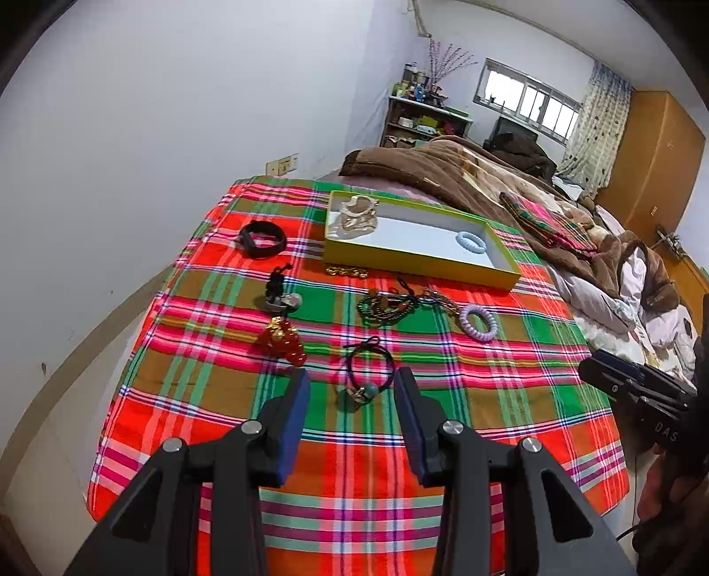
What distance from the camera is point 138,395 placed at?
0.17m

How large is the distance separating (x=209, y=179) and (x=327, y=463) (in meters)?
1.02

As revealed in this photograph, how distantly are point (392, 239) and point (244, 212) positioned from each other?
0.741 ft

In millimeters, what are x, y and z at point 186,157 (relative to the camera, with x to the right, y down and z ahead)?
(-545, -489, 690)

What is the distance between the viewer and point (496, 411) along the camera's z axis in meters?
0.21

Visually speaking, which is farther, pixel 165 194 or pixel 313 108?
pixel 313 108

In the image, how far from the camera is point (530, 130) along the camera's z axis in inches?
68.42

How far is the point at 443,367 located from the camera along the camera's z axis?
242 mm

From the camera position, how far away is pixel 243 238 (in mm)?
308

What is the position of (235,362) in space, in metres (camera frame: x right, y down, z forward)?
(-0.096, 0.049, 0.211)

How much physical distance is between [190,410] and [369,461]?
13.9 cm

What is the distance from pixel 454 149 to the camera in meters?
1.02

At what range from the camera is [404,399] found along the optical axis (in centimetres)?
9.8

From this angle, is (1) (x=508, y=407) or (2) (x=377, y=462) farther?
(1) (x=508, y=407)

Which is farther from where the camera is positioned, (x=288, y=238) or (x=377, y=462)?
(x=288, y=238)

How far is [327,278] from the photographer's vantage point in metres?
0.30

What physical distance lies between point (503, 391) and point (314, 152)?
1.54m
